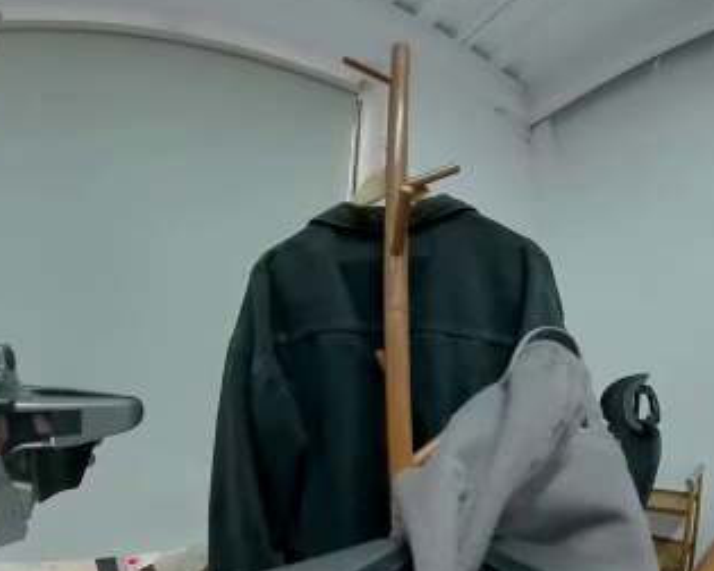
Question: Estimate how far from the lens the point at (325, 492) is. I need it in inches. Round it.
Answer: 17 in or so.

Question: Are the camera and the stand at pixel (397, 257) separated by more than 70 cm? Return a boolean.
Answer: False

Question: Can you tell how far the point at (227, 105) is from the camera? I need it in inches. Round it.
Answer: The point at (227, 105) sits about 62 in away.

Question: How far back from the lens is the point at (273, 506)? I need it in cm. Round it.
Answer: It's 42 cm away.

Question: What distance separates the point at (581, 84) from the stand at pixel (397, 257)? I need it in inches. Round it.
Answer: Looks like 84 in.

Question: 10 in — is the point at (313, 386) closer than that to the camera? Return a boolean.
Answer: False

